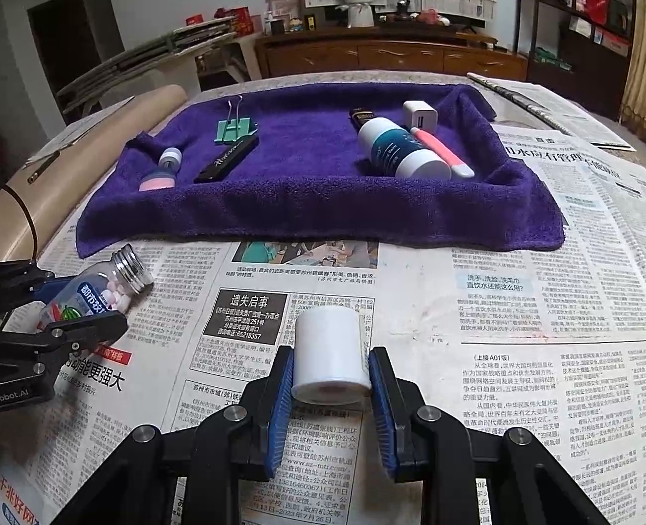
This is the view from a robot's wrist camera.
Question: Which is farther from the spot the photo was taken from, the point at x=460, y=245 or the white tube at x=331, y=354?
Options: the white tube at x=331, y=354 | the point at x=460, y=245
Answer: the point at x=460, y=245

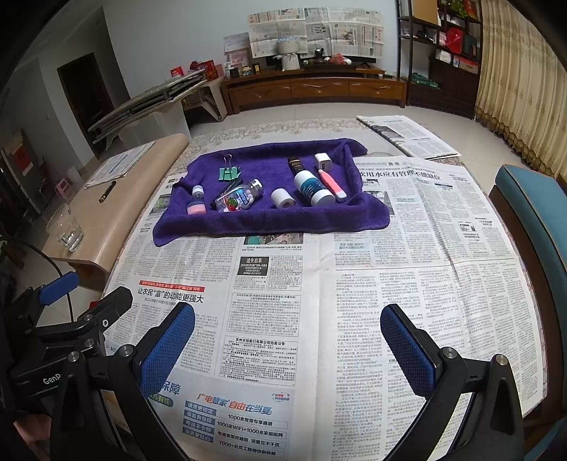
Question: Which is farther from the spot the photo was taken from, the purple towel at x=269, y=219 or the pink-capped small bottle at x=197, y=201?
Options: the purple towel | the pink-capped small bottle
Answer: the pink-capped small bottle

